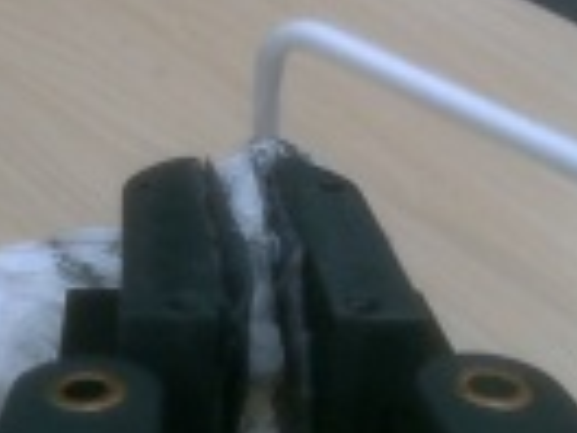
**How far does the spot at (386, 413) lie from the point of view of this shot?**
Around 3.2 inches

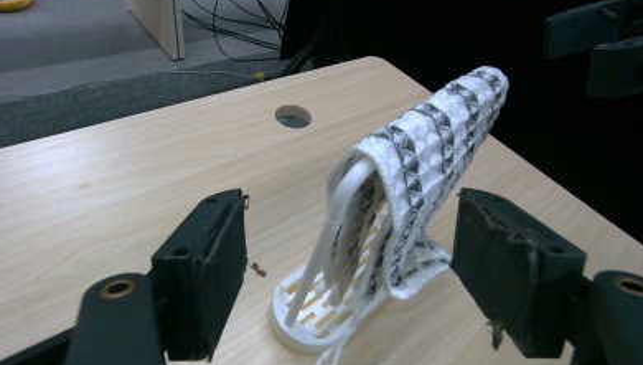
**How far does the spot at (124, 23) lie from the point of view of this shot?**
Around 68.0 inches

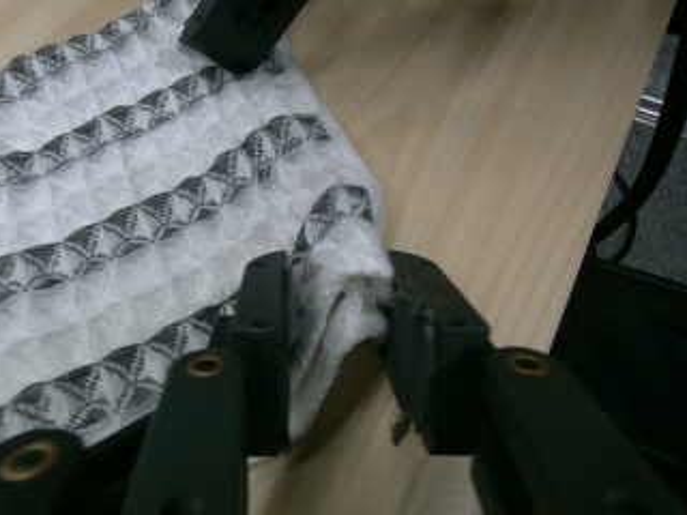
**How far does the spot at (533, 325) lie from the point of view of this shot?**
Around 4.4 inches

